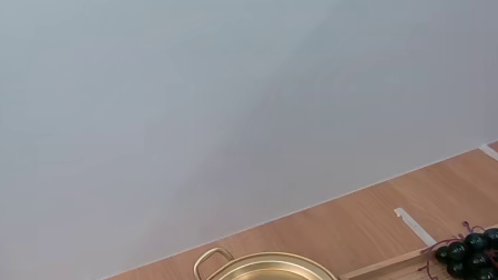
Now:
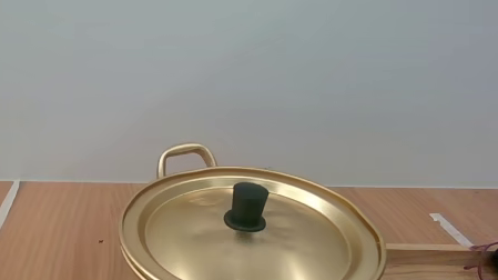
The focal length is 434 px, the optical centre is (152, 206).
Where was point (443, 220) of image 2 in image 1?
[404, 214]
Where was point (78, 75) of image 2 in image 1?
[109, 210]
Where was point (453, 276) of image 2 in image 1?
[412, 276]
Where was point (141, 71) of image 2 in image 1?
[152, 191]
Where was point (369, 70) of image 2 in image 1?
[317, 128]
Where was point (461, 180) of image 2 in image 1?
[414, 164]
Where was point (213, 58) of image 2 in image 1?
[200, 165]
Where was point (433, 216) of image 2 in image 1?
[396, 211]
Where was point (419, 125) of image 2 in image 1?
[368, 144]
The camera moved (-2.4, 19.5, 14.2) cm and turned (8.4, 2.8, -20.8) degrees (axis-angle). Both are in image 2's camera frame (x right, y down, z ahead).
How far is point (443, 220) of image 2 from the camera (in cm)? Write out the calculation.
In image 1: (404, 214)
Lens distortion: small
Corrected for the turn = (404, 214) rotated by (-8.4, -2.8, 20.8) degrees = (353, 362)
Parallax in y = 362 − 220 = 142 px
Pixels from centre = 362 − 206 = 156 px
Depth = (focal length × move down − pixels from centre × move ahead) / parallax = (434 × 19.5 − 156 × 14.2) / 142 = (8463 − 2215.2) / 142 = 6247.8 / 142 = 44.0 cm
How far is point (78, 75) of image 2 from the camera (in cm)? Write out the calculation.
In image 1: (109, 210)
Lens distortion: small
Corrected for the turn = (109, 210) rotated by (-8.4, -2.8, 20.8) degrees = (77, 253)
Parallax in y = 253 − 75 = 178 px
Pixels from centre = 253 − 206 = 47 px
Depth = (focal length × move down − pixels from centre × move ahead) / parallax = (434 × 19.5 − 47 × 14.2) / 178 = (8463 − 667.4) / 178 = 7795.6 / 178 = 43.8 cm
